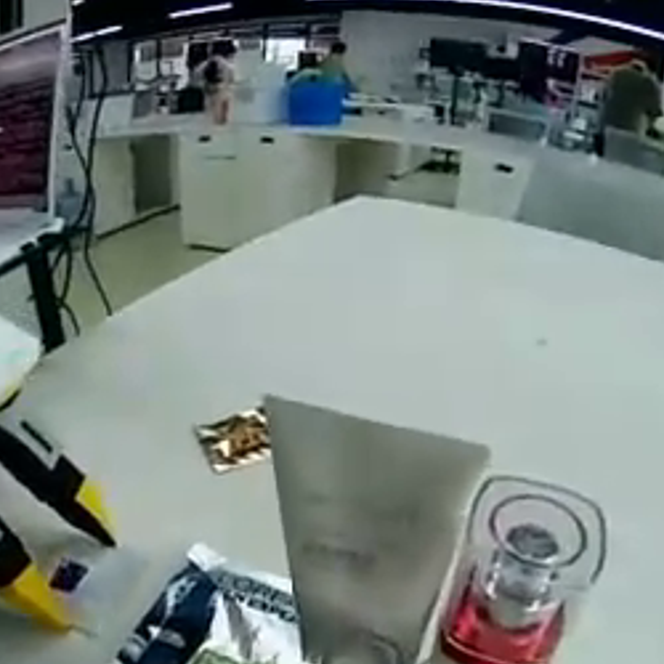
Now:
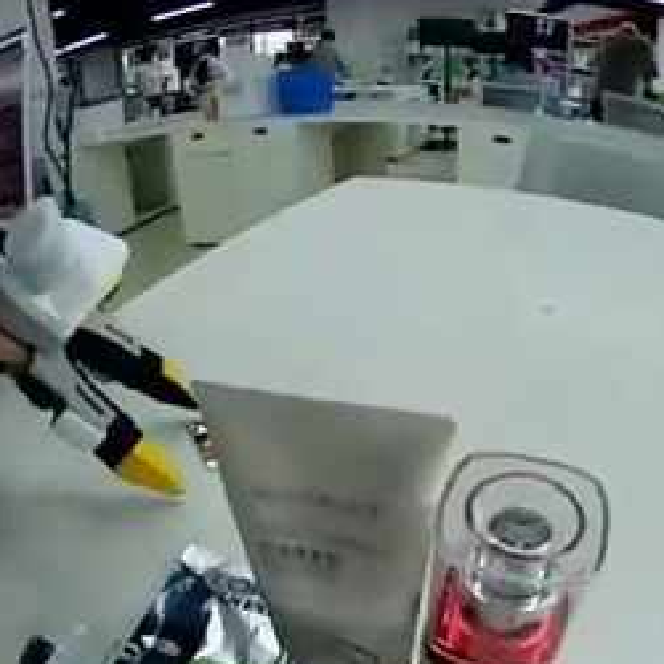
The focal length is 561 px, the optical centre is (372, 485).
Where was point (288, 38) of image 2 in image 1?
[300, 47]
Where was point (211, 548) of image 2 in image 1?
[215, 547]
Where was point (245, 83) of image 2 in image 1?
[257, 90]
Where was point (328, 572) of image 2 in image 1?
[362, 570]
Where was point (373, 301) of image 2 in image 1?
[375, 322]
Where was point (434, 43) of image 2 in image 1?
[443, 65]
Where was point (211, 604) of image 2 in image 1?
[216, 599]
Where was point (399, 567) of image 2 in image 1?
[426, 568]
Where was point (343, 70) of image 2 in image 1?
[352, 84]
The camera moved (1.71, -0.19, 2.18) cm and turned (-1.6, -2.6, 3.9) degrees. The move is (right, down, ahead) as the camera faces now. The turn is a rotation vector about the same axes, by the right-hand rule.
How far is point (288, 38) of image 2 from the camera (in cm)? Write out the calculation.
Same point in image 1: (300, 47)
Lens distortion: too large to triangulate
Estimated depth: about 420.1 cm
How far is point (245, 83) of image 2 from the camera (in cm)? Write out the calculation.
Same point in image 1: (257, 90)
Lens distortion: too large to triangulate
Estimated depth: about 224.1 cm
